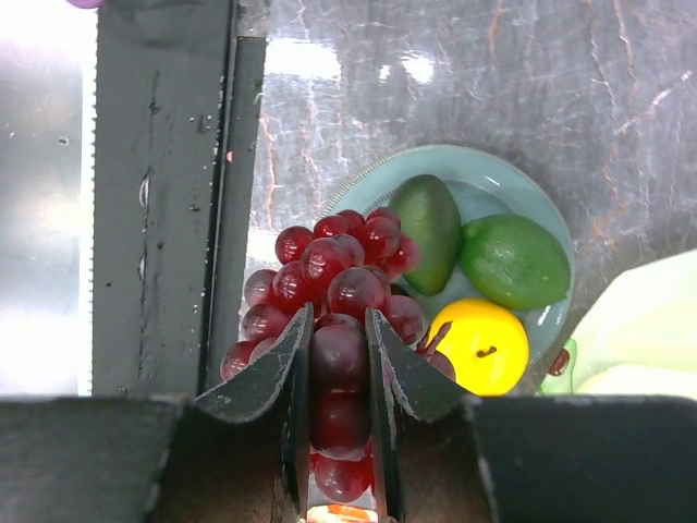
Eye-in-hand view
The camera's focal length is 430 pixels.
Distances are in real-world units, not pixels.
The point at (75, 292) and the point at (328, 227) are 34.7 centimetres apart.
The estimated depth of the point at (302, 255) from the camera is 17.5 centimetres.
The depth gap between the point at (328, 227) and the farther point at (75, 292) is 22.4 centimetres.
Measured point to point, the point at (293, 387) and the point at (450, 171) are 27.9 centimetres apart.
The range from the camera to the point at (162, 376) is 42.6 centimetres.
The z-distance from the camera to the point at (293, 387) is 9.7 centimetres.
